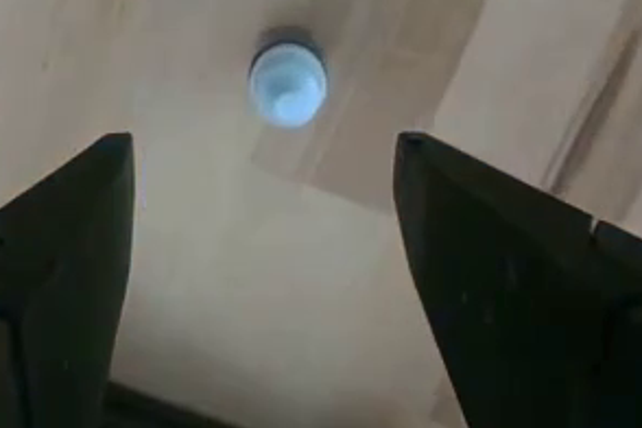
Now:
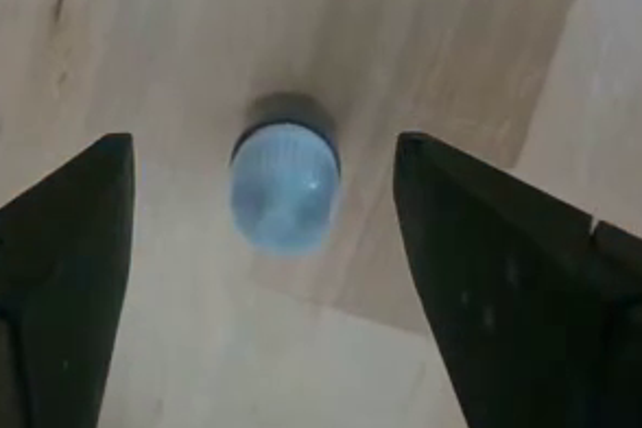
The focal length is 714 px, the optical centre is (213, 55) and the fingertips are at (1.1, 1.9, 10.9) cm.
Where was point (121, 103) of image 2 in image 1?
[165, 26]
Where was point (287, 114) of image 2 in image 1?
[292, 38]
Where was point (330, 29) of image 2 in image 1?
out of view
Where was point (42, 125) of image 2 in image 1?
[105, 38]
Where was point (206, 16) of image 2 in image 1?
out of view
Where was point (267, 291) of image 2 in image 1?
[264, 172]
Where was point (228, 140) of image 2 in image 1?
[246, 58]
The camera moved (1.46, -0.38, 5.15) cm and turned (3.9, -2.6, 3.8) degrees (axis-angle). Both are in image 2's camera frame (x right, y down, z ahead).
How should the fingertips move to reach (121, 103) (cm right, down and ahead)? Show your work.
Match in image 1: (165, 26)
Lens distortion: small
Without the rotation = (165, 26) rotated by (-3.9, 2.6, -3.8) degrees = (197, 77)
Shift in x = 197 - 121 = 76 px
Pixels from centre = 197 - 213 = -16 px
Depth = (focal length * move right - pixels from centre * move ahead) / shift = (714 * 1.46 - (-16) * 5.15) / 76 = (1042.44 - (-82.4)) / 76 = 1124.84 / 76 = 14.8 cm
Right of the camera = (x - centre x) * depth / focal length = (121 - 213) * 14.8 / 714 = -1.9 cm
Down from the camera = (y - centre y) * depth / focal length = (103 - 55) * 14.8 / 714 = 1.0 cm
Offset = (right, down, depth) - fingertips = (-1.9, 1.0, 14.8) - (1.1, 1.9, 10.9) = (-3.0, -0.9, 3.9) cm
Between the fingers? no
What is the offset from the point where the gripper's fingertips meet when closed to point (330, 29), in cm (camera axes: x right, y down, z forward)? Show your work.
Match in image 1: out of view, so can't triangulate
Depth by eye: about 13.7 cm
Right of the camera = (x - centre x) * depth / focal length = (330 - 213) * 13.7 / 714 = 2.2 cm
Down from the camera = (y - centre y) * depth / focal length = (29 - 55) * 13.7 / 714 = -0.5 cm
Offset = (right, down, depth) - fingertips = (2.2, -0.5, 13.7) - (1.1, 1.9, 10.9) = (1.1, -2.4, 2.8) cm
Between the fingers? no
